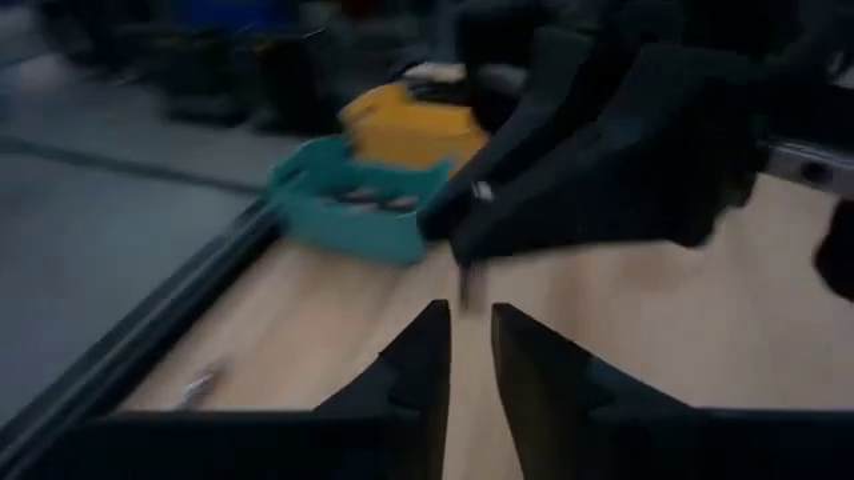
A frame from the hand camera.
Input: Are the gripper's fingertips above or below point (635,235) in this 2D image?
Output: In the 2D image, the gripper's fingertips are below point (635,235).
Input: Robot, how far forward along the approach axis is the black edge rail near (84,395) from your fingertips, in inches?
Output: I'd say 4.6 inches.
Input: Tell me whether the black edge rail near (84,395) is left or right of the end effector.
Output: Confirmed: left.
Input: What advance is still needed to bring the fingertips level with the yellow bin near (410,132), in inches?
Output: Still 13.7 inches.
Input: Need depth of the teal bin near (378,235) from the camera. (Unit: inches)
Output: Its depth is about 13.4 inches.
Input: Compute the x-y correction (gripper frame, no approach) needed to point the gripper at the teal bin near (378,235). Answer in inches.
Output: In the gripper's frame, pointing the fingers straight at the teal bin near (378,235) calls for a shift of 2.0 inches to the left and 2.1 inches down.
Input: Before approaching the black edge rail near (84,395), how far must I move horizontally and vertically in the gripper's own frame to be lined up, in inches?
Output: It's 8.7 inches to the left and 4.7 inches down.
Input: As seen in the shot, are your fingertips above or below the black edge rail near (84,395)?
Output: The fingertips appear above the black edge rail near (84,395) in the shot.
